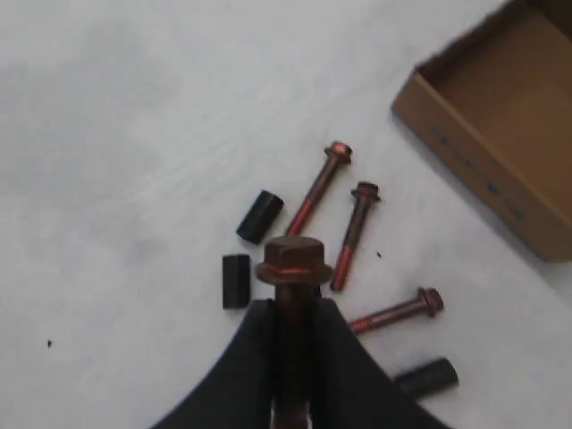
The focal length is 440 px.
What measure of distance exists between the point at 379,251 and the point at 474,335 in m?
0.076

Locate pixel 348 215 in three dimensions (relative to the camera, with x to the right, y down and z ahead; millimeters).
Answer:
(38, 14, 284)

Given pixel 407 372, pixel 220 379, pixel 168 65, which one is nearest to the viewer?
pixel 220 379

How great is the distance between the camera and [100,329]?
0.269 m

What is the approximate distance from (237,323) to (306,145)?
12.2 cm

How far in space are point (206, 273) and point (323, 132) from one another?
0.120 m

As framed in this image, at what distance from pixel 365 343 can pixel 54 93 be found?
0.853 ft

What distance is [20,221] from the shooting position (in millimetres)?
279

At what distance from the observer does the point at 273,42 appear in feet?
1.003

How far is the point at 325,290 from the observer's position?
0.903 ft

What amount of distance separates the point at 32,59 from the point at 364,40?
227mm

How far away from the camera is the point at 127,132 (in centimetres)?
29.1

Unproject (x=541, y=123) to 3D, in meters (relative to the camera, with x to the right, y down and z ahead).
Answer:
(0.169, -0.048, 0.296)

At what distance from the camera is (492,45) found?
0.306m

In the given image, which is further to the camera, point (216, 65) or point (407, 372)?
point (216, 65)

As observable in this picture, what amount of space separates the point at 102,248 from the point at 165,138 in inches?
3.19

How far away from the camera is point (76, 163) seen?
11.29 inches

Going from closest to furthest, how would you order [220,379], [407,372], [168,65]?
[220,379], [407,372], [168,65]

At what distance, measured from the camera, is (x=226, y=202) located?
284mm

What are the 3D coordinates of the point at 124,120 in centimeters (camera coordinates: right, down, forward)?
(-11.0, -5.0, 29.3)

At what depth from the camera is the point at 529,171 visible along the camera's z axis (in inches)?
11.41

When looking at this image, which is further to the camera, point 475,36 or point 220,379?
point 475,36
